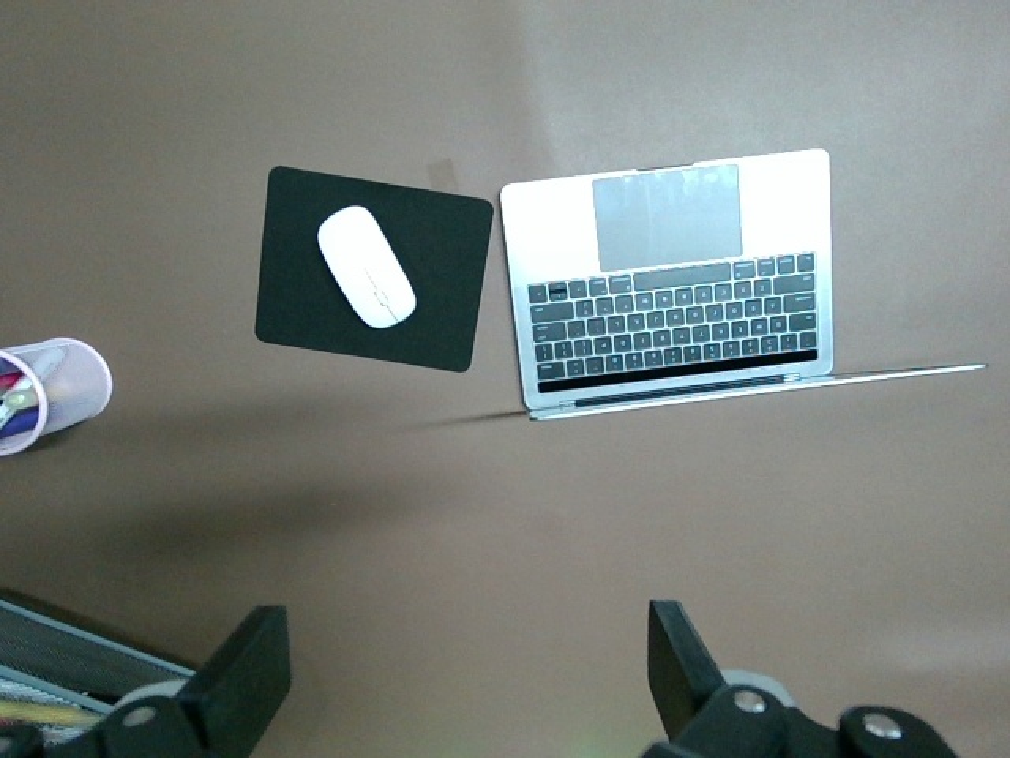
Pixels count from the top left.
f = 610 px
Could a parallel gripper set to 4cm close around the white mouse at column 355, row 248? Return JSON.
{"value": false}
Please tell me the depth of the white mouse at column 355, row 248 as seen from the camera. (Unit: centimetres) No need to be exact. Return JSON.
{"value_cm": 54}
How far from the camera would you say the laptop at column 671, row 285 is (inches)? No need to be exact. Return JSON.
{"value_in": 23}
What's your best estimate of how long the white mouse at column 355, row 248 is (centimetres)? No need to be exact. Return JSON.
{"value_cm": 11}
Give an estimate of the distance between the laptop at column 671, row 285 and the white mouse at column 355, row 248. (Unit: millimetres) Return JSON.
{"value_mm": 291}
